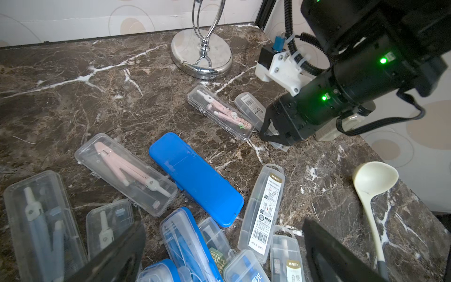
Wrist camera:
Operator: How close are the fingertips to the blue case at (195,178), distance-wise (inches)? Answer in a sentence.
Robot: The gap between the jaw tips and the blue case at (195,178) is about 5.5 in.
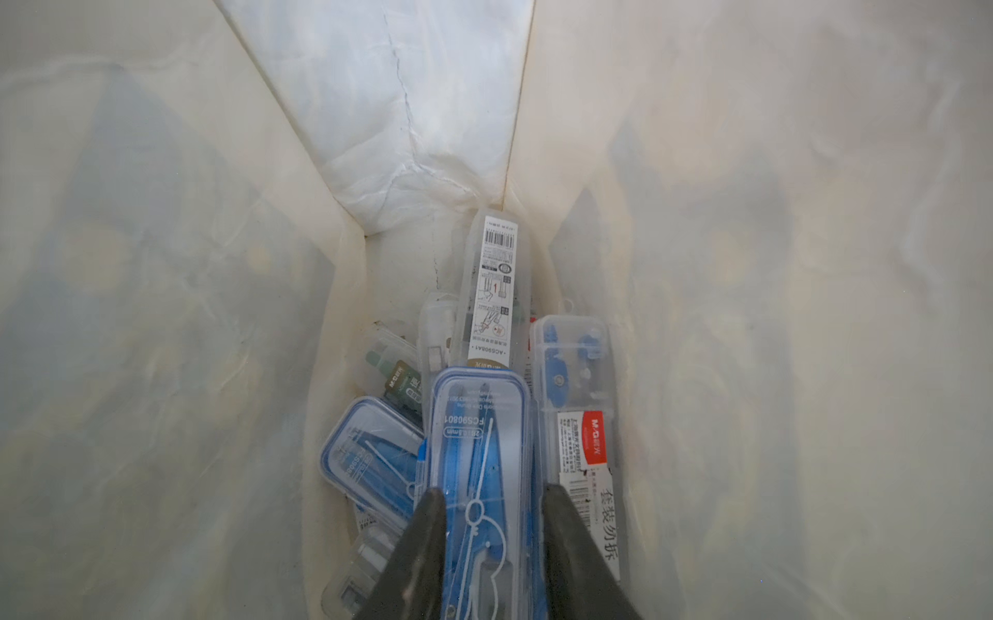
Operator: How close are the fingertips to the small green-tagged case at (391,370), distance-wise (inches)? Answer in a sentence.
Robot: The gap between the jaw tips and the small green-tagged case at (391,370) is about 6.1 in.
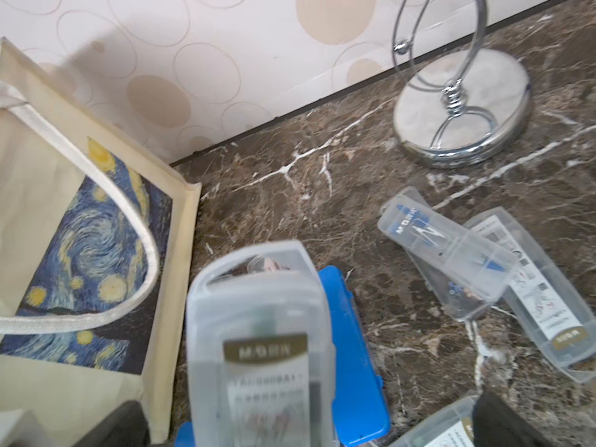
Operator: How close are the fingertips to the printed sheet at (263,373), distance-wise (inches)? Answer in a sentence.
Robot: The gap between the jaw tips and the printed sheet at (263,373) is about 0.7 in.
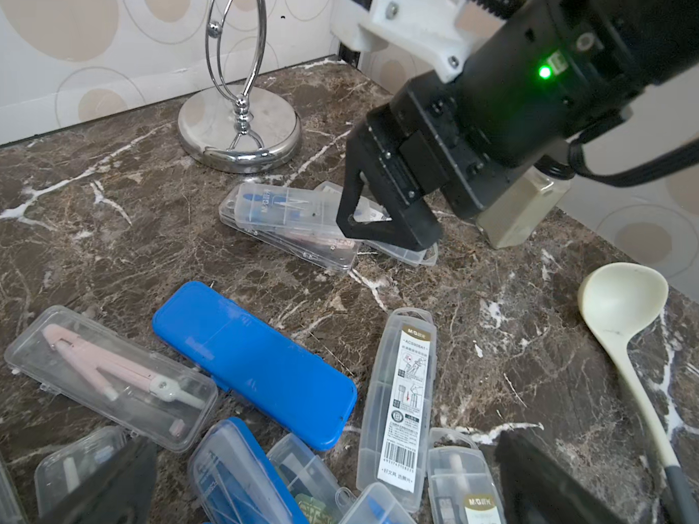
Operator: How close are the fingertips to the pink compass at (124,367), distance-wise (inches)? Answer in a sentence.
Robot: The gap between the jaw tips and the pink compass at (124,367) is about 7.7 in.
